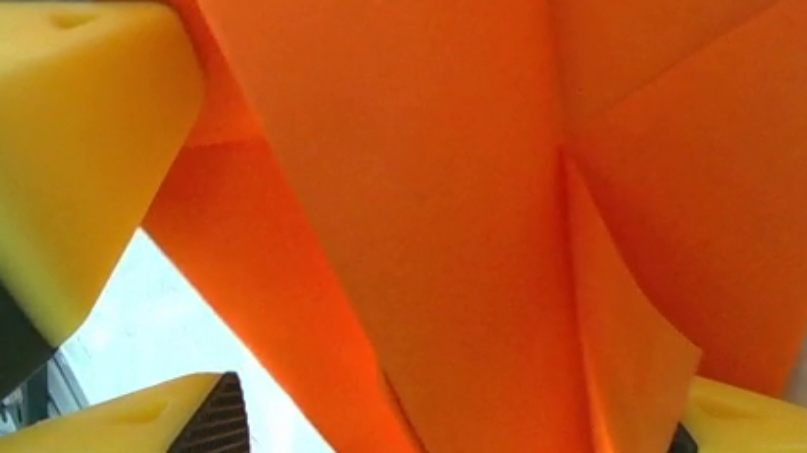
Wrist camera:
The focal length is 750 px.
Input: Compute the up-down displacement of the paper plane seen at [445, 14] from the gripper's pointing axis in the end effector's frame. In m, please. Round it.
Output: 0.05 m up
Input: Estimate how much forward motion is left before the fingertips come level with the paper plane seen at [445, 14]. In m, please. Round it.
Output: 0.02 m
